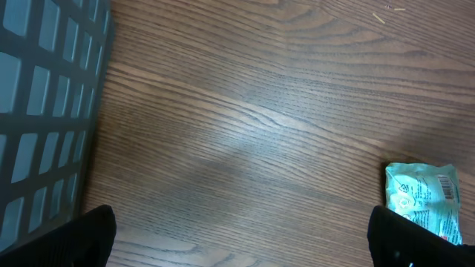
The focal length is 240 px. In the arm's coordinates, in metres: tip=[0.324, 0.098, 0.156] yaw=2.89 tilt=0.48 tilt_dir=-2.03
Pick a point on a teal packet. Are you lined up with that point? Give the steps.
Teal packet: pixel (423, 197)
Spot straight below the gripper: (221, 167)
Offset right in the image: about 0.208 m
Offset up in the image: about -0.028 m
Image right, in the arm's axes = (cos(yaw), sin(yaw)) = (cos(2.89), sin(2.89)) = (-0.969, 0.249)
Image up, in the arm's axes = (-sin(yaw), cos(yaw)) = (-0.249, -0.969)
Move = offset right * image right + offset up * image up = 0.208 * (-0.969, 0.249) + (-0.028) * (-0.249, -0.969) = (-0.195, 0.079) m
New position = tip + move = (0.324, 0.098) + (-0.195, 0.079) = (0.129, 0.177) m
Distance to move = sqrt((-0.195)^2 + 0.079^2) = 0.210 m
Lined up (within 0.02 m)? 0.210 >= 0.02, so no
